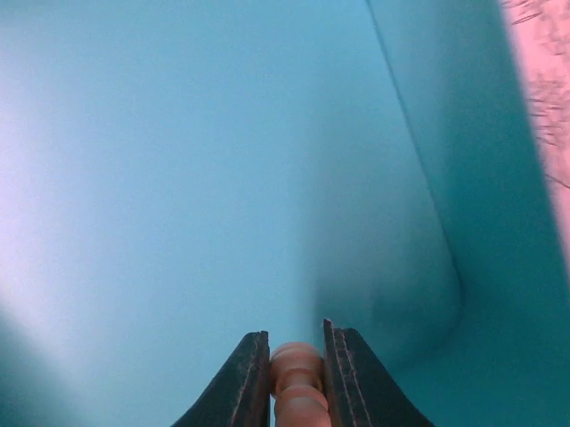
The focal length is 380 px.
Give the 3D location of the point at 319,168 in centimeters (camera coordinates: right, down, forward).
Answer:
(1.2, -1.5, 12.9)

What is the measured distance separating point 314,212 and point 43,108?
89 mm

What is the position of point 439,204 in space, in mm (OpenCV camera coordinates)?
(56, -3, 136)

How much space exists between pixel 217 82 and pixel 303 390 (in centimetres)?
9.2

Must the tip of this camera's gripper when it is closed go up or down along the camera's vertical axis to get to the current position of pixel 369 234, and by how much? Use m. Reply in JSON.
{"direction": "up", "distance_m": 0.027}

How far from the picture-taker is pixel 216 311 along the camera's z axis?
0.430 feet

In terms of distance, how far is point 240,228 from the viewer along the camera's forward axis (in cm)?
12.8

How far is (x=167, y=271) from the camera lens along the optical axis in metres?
0.126

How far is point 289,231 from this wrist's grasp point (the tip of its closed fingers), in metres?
0.046

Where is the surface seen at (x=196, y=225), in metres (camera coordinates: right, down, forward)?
(-0.029, 0.004, 0.126)

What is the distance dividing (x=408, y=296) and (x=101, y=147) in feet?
0.382

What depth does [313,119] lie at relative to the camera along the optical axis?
0.415 ft

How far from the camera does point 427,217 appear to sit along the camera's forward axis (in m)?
0.137

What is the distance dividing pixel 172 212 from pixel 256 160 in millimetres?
32

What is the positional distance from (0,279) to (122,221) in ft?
0.133

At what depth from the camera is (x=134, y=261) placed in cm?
12.4

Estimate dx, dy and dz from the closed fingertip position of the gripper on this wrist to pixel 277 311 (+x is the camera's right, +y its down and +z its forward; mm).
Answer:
(-7, 0, 39)

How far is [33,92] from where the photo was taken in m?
0.113

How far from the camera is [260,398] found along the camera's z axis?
0.256 feet

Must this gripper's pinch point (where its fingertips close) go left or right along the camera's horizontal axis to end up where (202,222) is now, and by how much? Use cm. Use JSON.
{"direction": "left", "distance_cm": 3.1}

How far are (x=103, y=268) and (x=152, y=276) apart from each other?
15 millimetres

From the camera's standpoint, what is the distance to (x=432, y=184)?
0.134m
